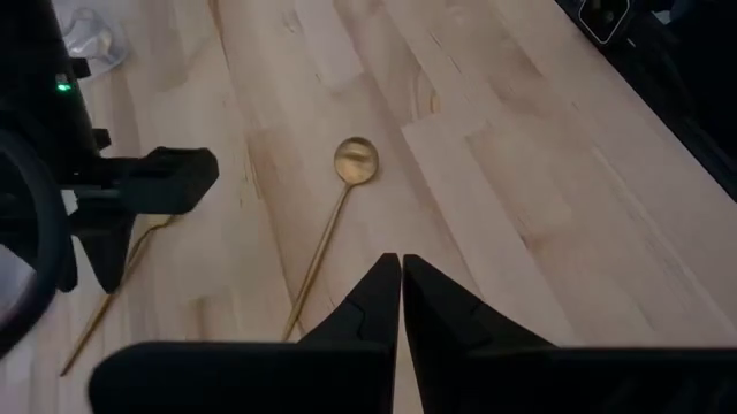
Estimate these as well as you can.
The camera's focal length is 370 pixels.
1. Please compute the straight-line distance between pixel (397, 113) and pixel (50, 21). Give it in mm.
Around 249 mm.
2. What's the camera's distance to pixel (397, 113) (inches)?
Approximately 13.8 in.
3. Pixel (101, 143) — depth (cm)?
22.2 cm.
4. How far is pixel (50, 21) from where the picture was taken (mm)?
Approximately 182 mm.
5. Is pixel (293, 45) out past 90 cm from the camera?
no
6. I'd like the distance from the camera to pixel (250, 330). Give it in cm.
Pixel (250, 330) sits about 29.5 cm away.
